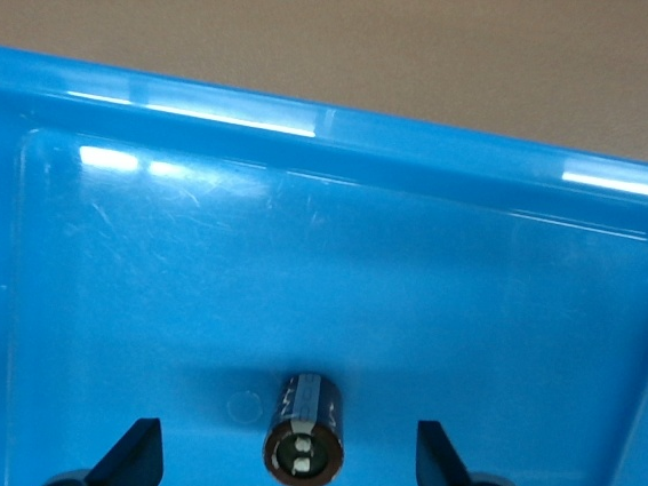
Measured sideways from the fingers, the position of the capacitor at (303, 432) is 5 mm to the right.
